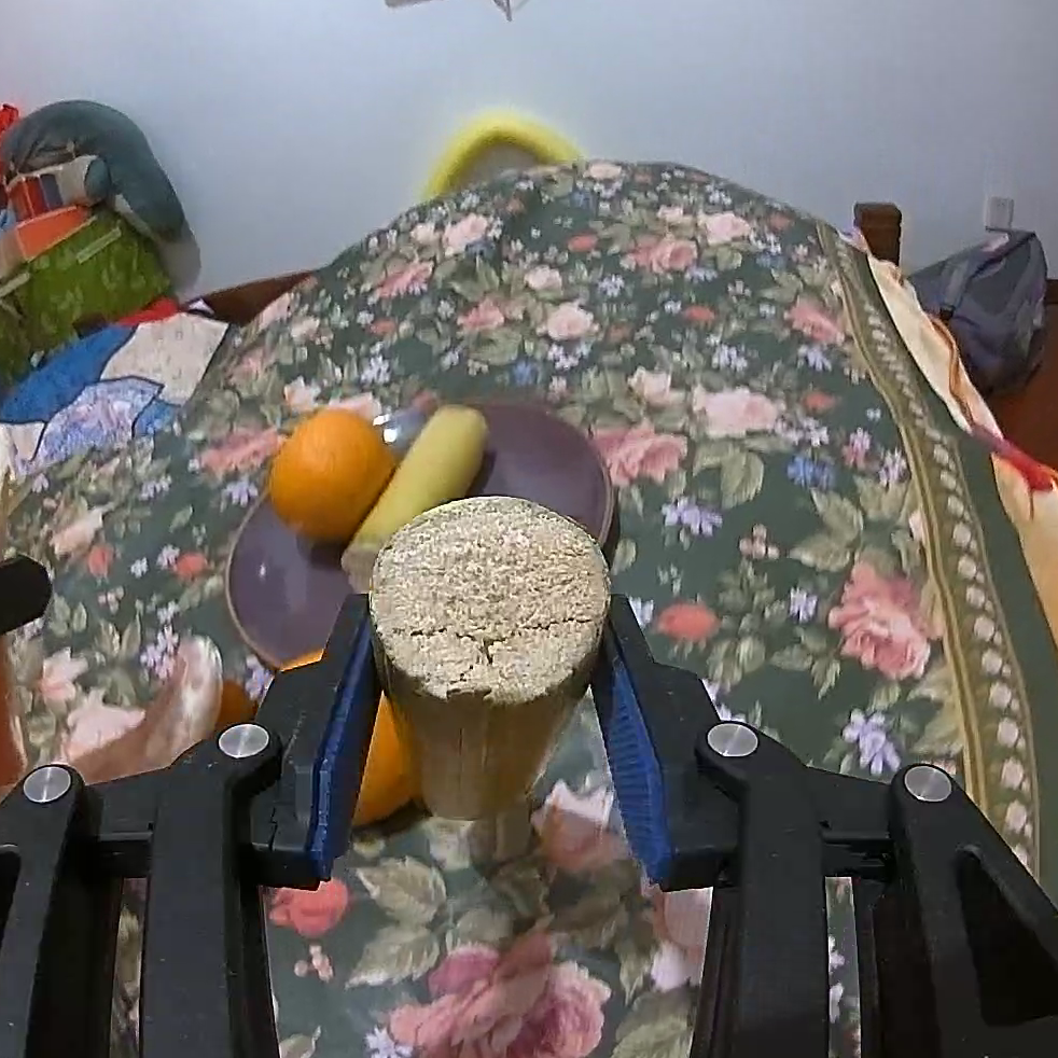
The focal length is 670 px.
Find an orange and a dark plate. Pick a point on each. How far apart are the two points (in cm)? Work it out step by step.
Orange: at (334, 465), depth ≈ 31.1 cm
Dark plate: at (286, 587), depth ≈ 31.9 cm
Offset in the image plane ≈ 6.7 cm
Depth offset = 31.9 - 31.1 = 0.8 cm
Distance = sqrt(offset in the image plane^2 + depth offset^2) = sqrt(6.7^2 + 0.8^2) = 6.7 cm
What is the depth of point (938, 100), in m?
1.103
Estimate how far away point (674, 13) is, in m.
1.144
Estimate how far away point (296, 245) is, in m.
1.646
